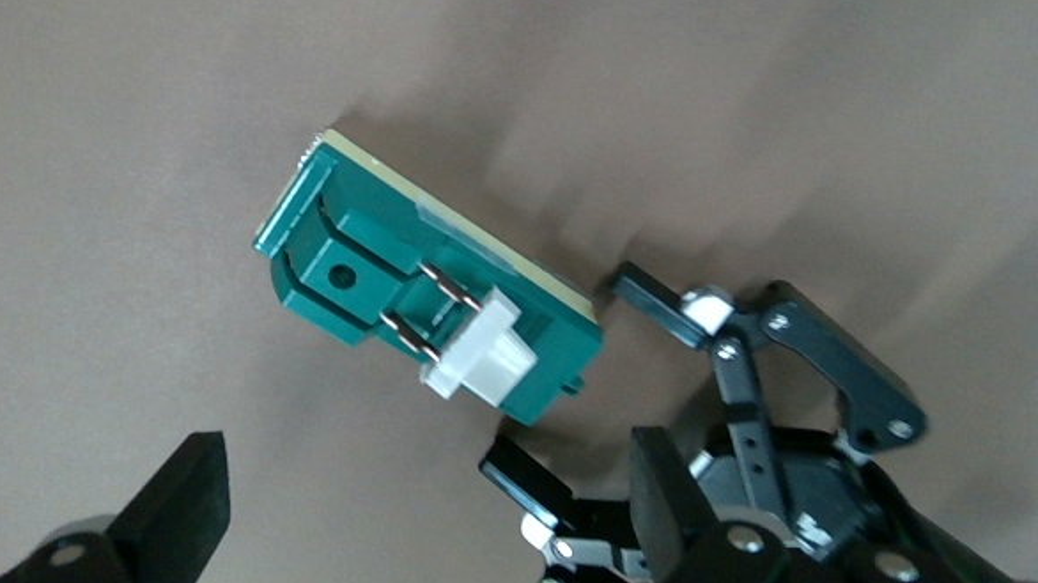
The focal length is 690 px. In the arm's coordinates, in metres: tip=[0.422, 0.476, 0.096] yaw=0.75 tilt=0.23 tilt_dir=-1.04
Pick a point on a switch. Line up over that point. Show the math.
Switch: pixel (418, 296)
Where the gripper would land: (450, 307)
Gap right in the image: about -0.011 m
Gap up in the image: about 0.003 m
Image right, in the arm's axes = (cos(yaw), sin(yaw)) = (cos(0.75), sin(0.75)) = (0.732, 0.682)
Image up, in the arm's axes = (-sin(yaw), cos(yaw)) = (-0.682, 0.732)
Move = gap right * image right + gap up * image up = -0.011 * (0.732, 0.682) + 0.003 * (-0.682, 0.732) = (-0.010, -0.005) m
Target = tip + move = (0.422, 0.476) + (-0.010, -0.005) = (0.412, 0.471) m
Length of the move = sqrt((-0.010)^2 + (-0.005)^2) = 0.011 m
Lined up before the move (within 0.02 m)? 0.011 < 0.02, so yes
